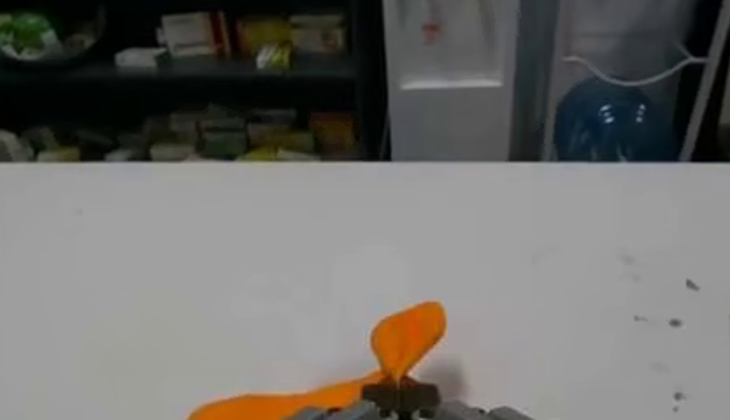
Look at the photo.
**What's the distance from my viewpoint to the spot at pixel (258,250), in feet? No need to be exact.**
1 ft

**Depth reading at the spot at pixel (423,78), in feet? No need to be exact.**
5 ft

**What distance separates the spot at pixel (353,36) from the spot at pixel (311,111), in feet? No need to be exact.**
1 ft

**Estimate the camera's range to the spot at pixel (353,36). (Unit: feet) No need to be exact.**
5 ft

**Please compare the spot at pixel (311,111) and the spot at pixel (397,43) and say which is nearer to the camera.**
the spot at pixel (397,43)

